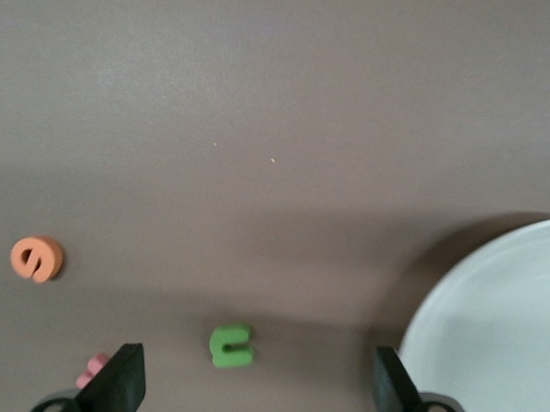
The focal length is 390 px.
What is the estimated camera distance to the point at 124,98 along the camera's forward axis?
0.723 ft

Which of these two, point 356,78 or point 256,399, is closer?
point 356,78

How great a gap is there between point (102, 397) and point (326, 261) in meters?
0.14

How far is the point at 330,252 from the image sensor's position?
22.5 centimetres

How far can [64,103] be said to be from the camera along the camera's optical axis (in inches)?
8.76

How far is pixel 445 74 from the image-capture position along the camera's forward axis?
20.9 centimetres

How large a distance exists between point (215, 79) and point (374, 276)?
14.4 cm

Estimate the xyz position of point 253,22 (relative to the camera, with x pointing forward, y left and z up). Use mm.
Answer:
(211, 11, 99)

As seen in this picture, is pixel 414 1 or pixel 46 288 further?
pixel 46 288

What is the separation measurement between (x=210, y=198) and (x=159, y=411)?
0.461ft

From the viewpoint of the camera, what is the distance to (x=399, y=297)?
8.91 inches

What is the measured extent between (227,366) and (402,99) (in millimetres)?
185

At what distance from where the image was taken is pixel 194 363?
23.9 centimetres

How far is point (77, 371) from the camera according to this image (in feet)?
0.80

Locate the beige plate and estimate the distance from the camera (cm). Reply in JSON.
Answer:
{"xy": [528, 323], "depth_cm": 22.0}

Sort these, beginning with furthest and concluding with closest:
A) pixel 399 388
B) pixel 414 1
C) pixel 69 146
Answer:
pixel 69 146, pixel 414 1, pixel 399 388

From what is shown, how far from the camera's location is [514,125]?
21.0 centimetres

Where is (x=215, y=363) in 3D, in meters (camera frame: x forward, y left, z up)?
(0.233, 0.036, -0.095)
